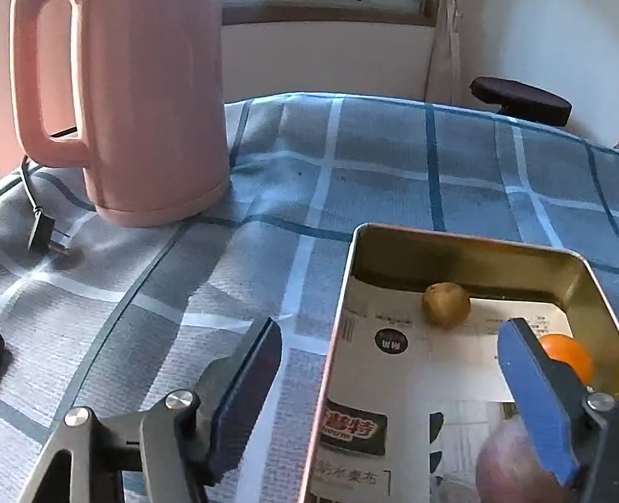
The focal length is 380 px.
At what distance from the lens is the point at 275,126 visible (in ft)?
1.286

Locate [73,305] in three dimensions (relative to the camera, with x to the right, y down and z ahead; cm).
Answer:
(-15.7, 3.7, 21.5)

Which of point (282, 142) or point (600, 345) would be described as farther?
point (282, 142)

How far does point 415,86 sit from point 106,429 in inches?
95.95

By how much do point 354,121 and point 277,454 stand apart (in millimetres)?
326

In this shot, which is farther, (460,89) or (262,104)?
(460,89)

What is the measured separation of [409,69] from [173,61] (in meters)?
2.109

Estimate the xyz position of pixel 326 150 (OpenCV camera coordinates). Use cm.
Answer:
(1.6, -10.0, 37.2)

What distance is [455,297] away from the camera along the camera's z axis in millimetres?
203

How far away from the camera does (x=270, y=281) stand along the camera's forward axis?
0.247 meters

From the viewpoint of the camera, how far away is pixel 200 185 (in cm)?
31.0

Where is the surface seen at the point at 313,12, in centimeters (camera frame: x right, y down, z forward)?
(-2.4, -90.7, 127.1)

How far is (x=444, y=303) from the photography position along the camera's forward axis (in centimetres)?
20.4

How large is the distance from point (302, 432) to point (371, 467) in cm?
3.5

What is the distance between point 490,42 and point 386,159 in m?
2.433

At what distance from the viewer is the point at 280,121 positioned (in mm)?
393

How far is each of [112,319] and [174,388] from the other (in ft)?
0.211

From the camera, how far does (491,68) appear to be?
216.8cm

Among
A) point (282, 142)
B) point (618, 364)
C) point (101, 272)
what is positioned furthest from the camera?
point (282, 142)

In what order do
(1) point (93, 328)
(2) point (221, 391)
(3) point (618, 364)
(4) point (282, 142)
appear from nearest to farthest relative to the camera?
(2) point (221, 391)
(3) point (618, 364)
(1) point (93, 328)
(4) point (282, 142)

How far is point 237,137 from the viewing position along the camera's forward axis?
39.8cm

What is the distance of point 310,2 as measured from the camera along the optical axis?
1.255m
